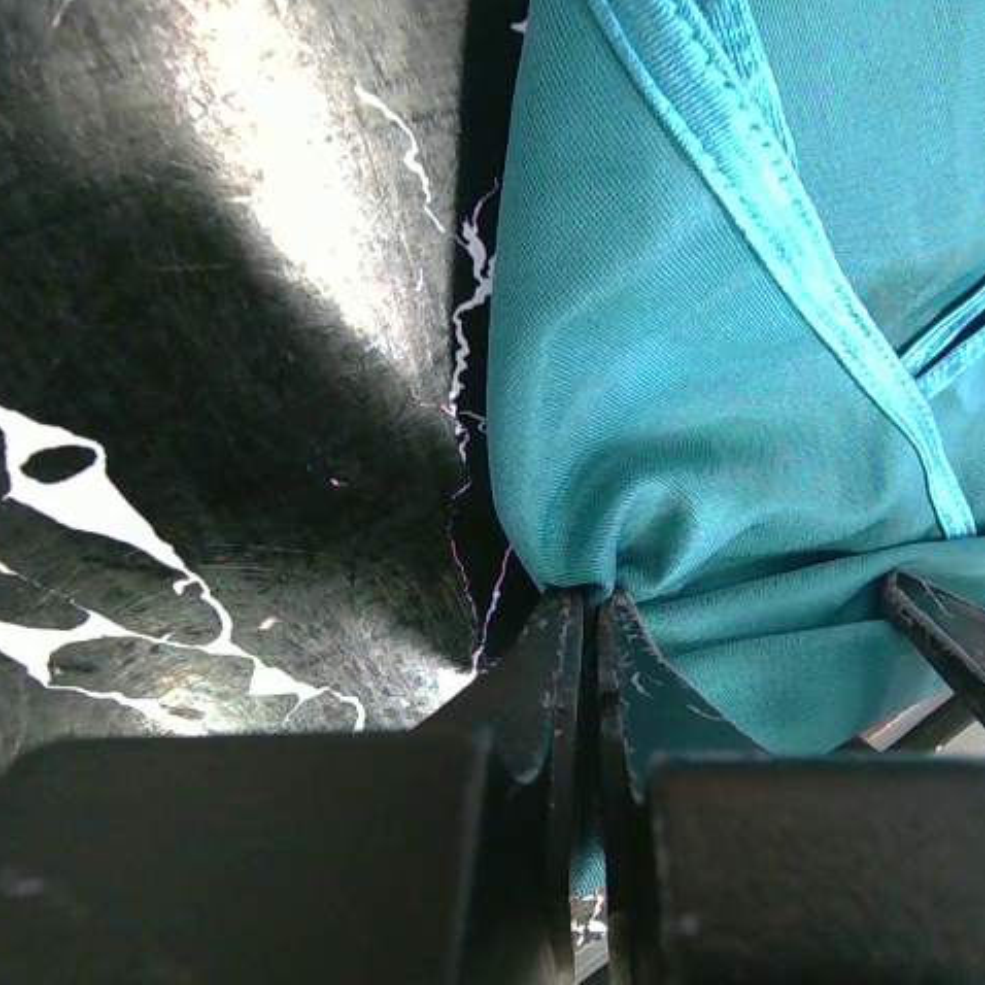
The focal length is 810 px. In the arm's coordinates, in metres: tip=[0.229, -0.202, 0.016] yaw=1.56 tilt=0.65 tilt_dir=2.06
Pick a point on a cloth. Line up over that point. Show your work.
Cloth: at (862, 273)
Spot straight below the gripper: (575, 581)
Gap right in the picture ≈ 0.063 m
Gap up in the picture ≈ 0.051 m
Picture right, in the arm's axes = (cos(yaw), sin(yaw)) = (cos(1.56), sin(1.56)) = (0.011, 1.000)
Picture up, in the arm's axes = (-sin(yaw), cos(yaw)) = (-1.000, 0.011)
Move = gap right × picture right + gap up × picture up = 0.063 × (0.011, 1.000) + 0.051 × (-1.000, 0.011) = (-0.050, 0.064) m
Target = tip + move = (0.229, -0.202) + (-0.050, 0.064) = (0.179, -0.138) m
Length of the move = √((-0.050)² + 0.064²) = 0.081 m
Lined up already (within 0.02 m)? 0.081 ≥ 0.02, so no
